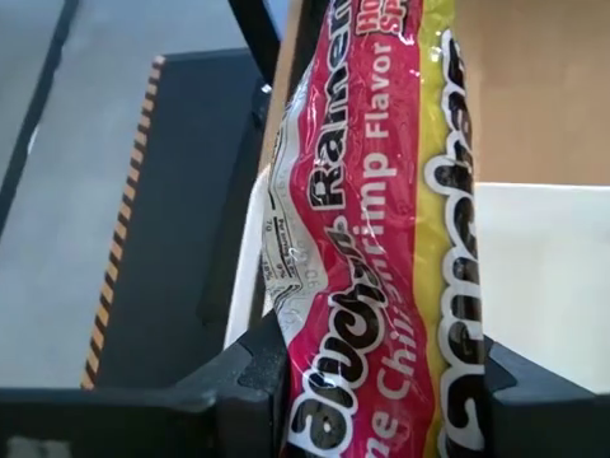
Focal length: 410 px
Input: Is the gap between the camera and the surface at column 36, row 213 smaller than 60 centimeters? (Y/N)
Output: N
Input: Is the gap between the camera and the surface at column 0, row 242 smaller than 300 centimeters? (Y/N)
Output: Y
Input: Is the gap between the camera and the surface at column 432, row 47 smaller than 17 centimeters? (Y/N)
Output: Y
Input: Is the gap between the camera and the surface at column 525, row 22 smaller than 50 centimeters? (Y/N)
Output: Y
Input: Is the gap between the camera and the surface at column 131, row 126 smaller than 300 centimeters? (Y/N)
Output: Y
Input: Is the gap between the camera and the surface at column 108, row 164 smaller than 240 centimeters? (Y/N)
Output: Y
